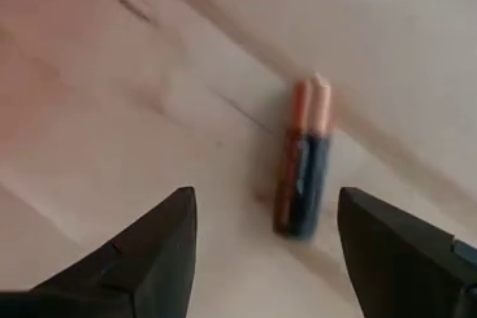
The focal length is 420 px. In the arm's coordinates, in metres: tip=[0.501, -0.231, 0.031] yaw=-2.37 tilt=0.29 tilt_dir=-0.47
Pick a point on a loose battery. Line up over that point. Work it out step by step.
Loose battery: pixel (302, 159)
Where the gripper would land: (277, 188)
Error right in the picture ≈ 0.008 m
Error up in the picture ≈ 0.009 m
Picture right, in the arm's axes = (cos(yaw), sin(yaw)) = (cos(-2.37), sin(-2.37)) = (-0.717, -0.697)
Picture up, in the arm's axes = (-sin(yaw), cos(yaw)) = (0.697, -0.717)
Move = error right × picture right + error up × picture up = 0.008 × (-0.717, -0.697) + 0.009 × (0.697, -0.717) = (0.001, -0.012) m
Target = tip + move = (0.501, -0.231) + (0.001, -0.012) = (0.502, -0.243) m
Distance to move = √(0.001² + (-0.012)²) = 0.012 m
Lined up before the move (within 0.02 m)? 0.012 < 0.02, so yes
